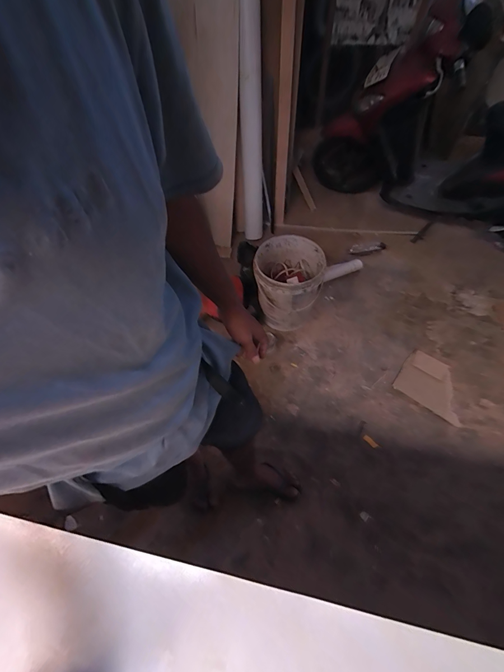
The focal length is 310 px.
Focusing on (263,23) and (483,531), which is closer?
(483,531)

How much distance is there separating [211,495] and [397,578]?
68.6cm

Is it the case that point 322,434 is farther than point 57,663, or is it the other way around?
point 322,434

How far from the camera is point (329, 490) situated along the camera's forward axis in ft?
3.834

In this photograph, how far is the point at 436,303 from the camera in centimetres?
156.1

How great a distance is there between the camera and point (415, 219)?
83.55 inches

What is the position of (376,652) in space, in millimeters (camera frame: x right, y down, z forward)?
(143, 363, 357)

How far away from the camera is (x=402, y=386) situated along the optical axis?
55.51 inches

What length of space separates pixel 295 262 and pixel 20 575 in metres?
1.392

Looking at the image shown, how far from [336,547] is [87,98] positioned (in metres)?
1.333

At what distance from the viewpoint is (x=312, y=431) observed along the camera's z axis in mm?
1294

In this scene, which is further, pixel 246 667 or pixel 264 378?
pixel 264 378

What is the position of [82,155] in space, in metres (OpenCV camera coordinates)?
(-0.092, -0.098, 0.169)

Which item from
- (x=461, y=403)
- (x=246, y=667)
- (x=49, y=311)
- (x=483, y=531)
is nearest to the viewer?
(x=49, y=311)

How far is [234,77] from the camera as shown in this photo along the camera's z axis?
1.501 meters

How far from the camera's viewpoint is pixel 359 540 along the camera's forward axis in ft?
3.595

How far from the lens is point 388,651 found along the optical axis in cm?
35.7

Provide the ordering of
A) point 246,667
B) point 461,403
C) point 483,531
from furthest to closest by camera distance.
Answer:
point 461,403 → point 483,531 → point 246,667

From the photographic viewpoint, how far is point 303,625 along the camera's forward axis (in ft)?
1.234

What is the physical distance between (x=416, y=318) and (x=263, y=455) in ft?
3.366

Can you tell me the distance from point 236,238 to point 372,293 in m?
0.859

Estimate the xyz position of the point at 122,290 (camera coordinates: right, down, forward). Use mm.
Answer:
(-95, -33, 227)

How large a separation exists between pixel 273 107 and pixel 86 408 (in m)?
1.875
